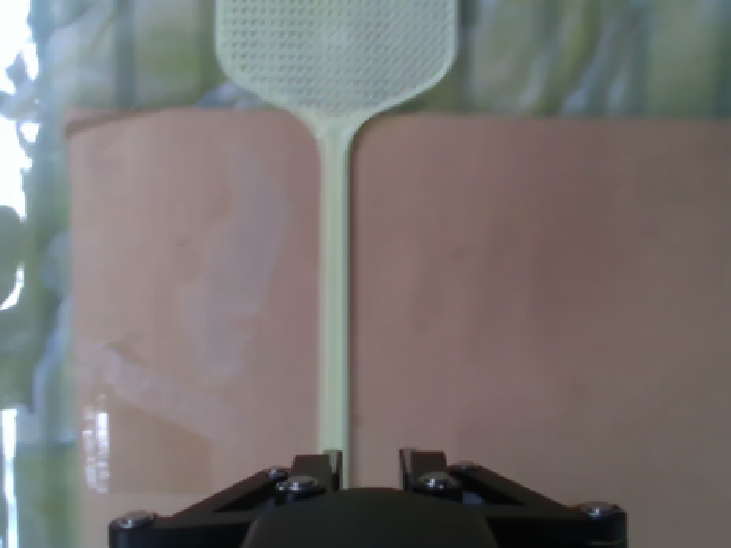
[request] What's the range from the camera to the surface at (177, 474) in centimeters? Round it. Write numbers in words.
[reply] Thirty-two centimetres
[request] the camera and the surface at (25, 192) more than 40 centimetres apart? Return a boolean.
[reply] False
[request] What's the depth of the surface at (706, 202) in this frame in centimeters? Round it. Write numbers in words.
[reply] Thirty-one centimetres
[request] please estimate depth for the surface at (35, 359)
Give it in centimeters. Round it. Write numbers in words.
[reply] Thirty-two centimetres
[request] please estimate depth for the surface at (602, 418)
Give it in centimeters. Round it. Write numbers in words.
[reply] Thirty-two centimetres
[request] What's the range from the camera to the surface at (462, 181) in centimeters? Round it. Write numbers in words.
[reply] Thirty-one centimetres
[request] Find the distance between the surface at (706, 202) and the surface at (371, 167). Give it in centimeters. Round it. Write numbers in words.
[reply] Fifteen centimetres
